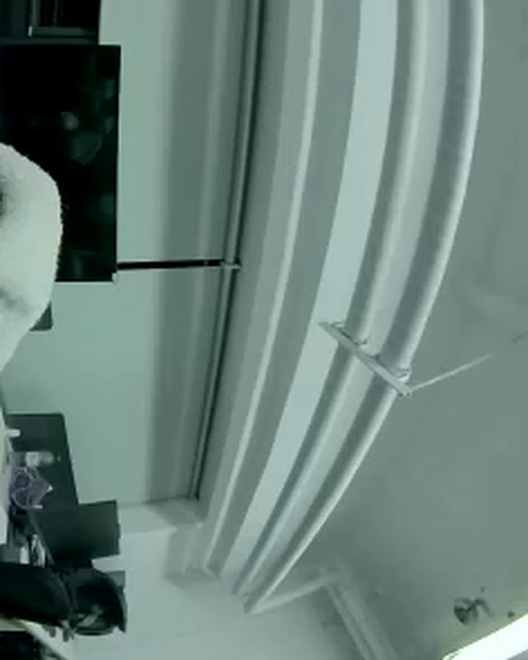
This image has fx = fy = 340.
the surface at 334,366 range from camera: 1.15 m
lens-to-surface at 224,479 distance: 1.71 m
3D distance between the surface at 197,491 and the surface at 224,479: 0.32 m
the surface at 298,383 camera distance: 1.38 m
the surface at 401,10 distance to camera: 0.63 m
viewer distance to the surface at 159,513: 1.78 m
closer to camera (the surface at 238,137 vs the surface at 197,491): the surface at 238,137
